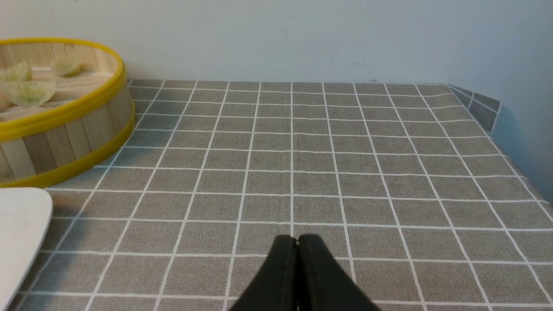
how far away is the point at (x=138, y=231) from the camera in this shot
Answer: Around 33.9 cm
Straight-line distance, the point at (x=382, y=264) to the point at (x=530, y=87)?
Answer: Around 47.2 cm
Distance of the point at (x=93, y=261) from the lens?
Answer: Around 31.1 cm
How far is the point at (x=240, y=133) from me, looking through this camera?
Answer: Around 47.9 cm
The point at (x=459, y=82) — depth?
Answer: Around 61.0 cm
